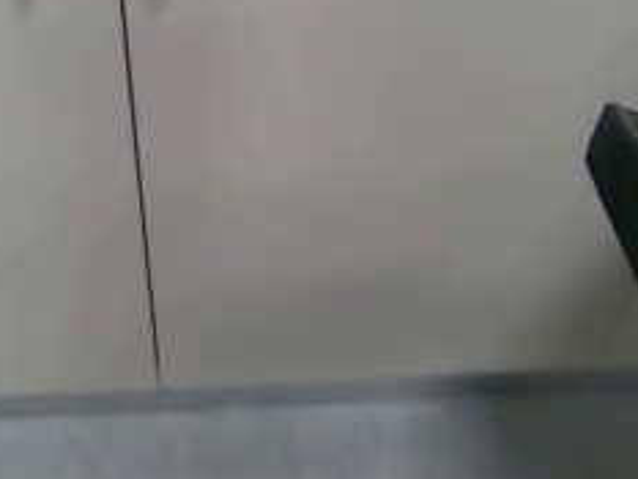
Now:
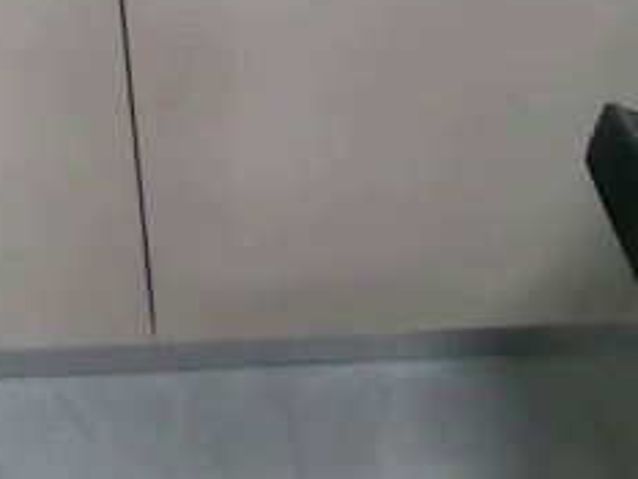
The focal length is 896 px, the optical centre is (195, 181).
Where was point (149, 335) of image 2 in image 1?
[153, 377]
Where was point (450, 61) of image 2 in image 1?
[436, 139]
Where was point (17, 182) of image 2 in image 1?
[31, 247]
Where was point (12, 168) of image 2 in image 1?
[26, 235]
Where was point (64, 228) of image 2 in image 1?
[74, 287]
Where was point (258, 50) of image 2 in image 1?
[257, 131]
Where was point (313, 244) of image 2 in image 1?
[309, 301]
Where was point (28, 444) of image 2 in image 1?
out of view
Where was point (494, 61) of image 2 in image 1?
[477, 139]
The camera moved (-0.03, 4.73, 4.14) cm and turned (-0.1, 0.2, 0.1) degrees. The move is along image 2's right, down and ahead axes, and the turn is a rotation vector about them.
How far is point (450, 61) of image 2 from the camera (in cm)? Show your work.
Match in image 1: (436, 139)
Lens distortion: small
With the camera's turn undone = (436, 139) rotated by (0.1, -0.2, -0.1) degrees = (433, 137)
Disparity in y = 137 − 61 = 76 px
Pixels from centre = 137 − 181 = -44 px
Depth = (focal length × move down − pixels from centre × move ahead) ÷ disparity = (896 × 4.73 − (-44) × 4.14) ÷ 76 = (4238.08 − (-182.16)) ÷ 76 = 4420.24 ÷ 76 = 58.2 cm
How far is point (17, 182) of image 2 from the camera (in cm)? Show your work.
Match in image 1: (31, 247)
Lens distortion: small
With the camera's turn undone = (31, 247) rotated by (0.1, -0.2, -0.1) degrees = (28, 246)
Disparity in y = 246 − 182 = 64 px
Pixels from centre = 246 − 181 = 65 px
Depth = (focal length × move down − pixels from centre × move ahead) ÷ disparity = (896 × 4.73 − 65 × 4.14) ÷ 64 = (4238.08 − 269.1) ÷ 64 = 3968.98 ÷ 64 = 62.0 cm
